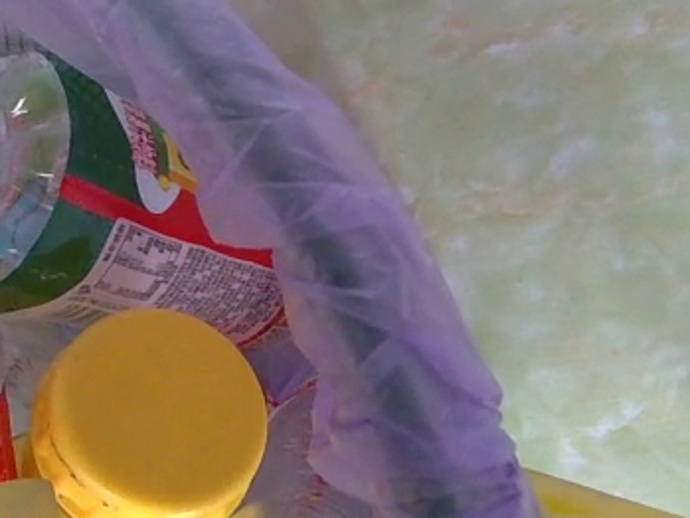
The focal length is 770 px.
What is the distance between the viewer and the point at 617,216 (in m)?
0.326

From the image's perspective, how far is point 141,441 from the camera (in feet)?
0.425

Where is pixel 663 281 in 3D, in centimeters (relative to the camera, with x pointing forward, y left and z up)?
(32.1, -12.4, -0.8)

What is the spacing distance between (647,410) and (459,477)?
269 millimetres

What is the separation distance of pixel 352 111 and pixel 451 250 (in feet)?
0.254

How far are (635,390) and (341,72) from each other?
183 mm

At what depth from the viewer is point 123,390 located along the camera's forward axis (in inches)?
5.27

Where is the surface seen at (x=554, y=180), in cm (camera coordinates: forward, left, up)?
(33.2, -8.6, 3.3)

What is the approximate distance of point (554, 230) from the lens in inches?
13.04

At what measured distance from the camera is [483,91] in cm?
34.0

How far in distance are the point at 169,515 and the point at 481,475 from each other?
0.067 meters

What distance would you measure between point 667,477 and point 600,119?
14.3 centimetres

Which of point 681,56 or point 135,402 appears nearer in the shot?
point 135,402

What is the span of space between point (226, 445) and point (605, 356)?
0.227m

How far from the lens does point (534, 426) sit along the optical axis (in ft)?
1.082

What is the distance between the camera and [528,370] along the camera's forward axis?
1.087 feet

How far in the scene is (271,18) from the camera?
1.202 feet

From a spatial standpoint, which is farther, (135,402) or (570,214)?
(570,214)

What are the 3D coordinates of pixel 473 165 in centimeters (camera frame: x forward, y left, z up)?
(34.0, -5.4, 4.1)

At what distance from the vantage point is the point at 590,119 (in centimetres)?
33.0
